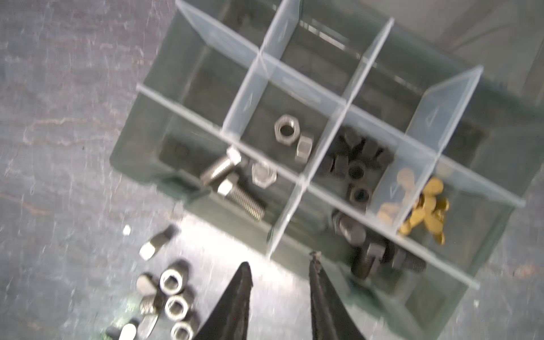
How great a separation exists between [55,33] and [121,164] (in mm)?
171

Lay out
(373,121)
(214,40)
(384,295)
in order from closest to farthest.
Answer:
(373,121)
(214,40)
(384,295)

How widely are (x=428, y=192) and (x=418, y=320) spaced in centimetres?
10.6

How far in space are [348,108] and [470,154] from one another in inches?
5.89

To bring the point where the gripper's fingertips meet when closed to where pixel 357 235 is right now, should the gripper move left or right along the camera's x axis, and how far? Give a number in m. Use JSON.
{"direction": "right", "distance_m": 0.065}

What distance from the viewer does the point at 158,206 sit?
20.8 cm

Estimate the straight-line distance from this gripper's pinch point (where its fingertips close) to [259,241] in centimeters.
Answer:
7.6

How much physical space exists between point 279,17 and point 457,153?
0.666 ft

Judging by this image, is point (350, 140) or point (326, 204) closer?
point (350, 140)

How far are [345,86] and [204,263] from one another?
0.747 feet

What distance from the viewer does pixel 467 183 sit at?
0.157 meters

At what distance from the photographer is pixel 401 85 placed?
7.37 inches

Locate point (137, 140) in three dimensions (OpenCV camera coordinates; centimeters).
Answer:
(-12.6, -1.9, 17.2)

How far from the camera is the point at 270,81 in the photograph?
0.626 ft

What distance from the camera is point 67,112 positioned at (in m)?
0.207

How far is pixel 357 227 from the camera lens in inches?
6.18

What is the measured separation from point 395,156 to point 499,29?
15.6cm

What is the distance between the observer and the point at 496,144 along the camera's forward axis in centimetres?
18.1

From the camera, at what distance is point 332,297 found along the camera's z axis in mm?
70

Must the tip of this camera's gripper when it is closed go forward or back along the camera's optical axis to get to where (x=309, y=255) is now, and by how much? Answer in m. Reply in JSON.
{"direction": "forward", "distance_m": 0.104}

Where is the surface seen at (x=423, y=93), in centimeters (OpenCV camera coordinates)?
(13.9, -6.3, 18.6)

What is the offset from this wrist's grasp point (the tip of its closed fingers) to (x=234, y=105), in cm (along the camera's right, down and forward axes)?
(-3.2, -9.0, 4.7)

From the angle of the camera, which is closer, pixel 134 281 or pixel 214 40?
pixel 214 40

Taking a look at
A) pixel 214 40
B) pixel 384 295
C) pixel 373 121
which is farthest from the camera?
pixel 384 295

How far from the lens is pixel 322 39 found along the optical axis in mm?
188

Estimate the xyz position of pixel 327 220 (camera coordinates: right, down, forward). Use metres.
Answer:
(0.050, 0.054, 0.199)

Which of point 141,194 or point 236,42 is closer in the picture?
point 236,42
